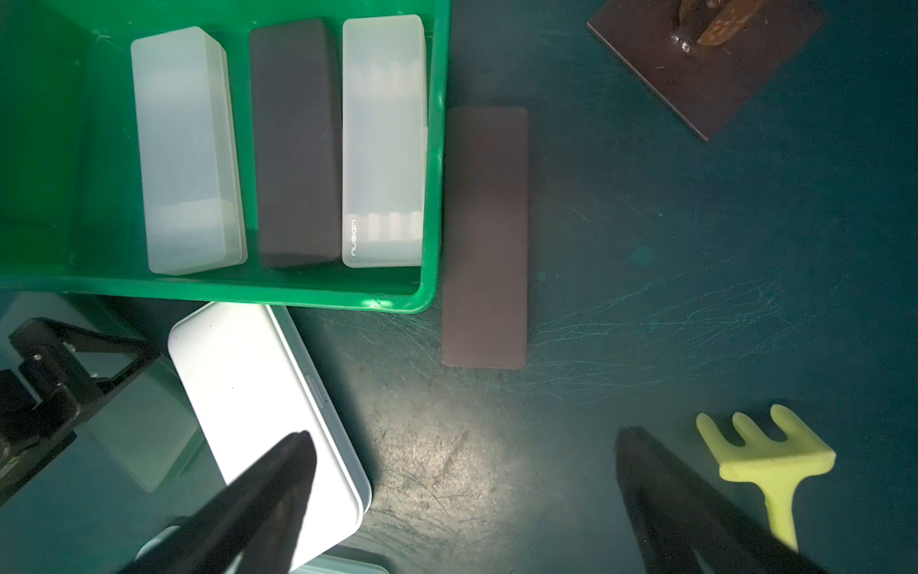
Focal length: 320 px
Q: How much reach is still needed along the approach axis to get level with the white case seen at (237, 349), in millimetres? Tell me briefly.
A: 141 mm in the pointing direction.
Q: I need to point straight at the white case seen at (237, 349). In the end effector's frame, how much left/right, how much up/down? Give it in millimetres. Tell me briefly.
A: Move 179 mm left and 78 mm down.
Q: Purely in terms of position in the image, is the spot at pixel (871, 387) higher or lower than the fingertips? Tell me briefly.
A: In the image, the spot at pixel (871, 387) appears higher than the fingertips.
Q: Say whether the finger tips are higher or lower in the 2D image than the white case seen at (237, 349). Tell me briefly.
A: The finger tips are lower in the 2D image.
